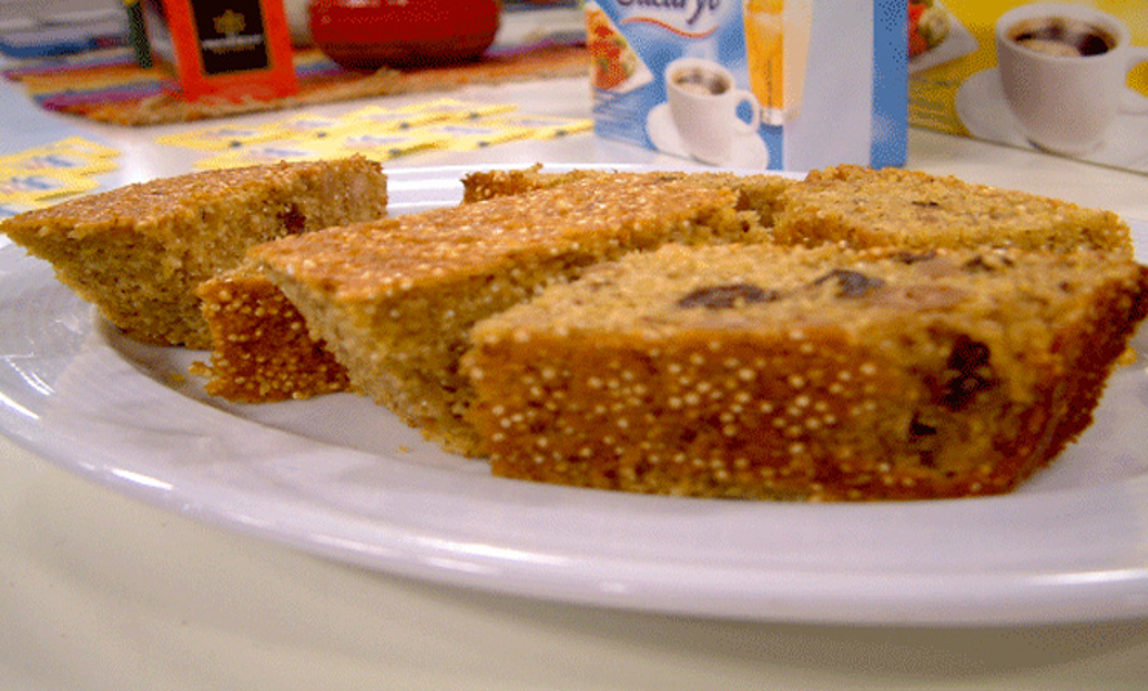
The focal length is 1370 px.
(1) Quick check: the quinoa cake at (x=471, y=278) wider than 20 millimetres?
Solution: Yes.
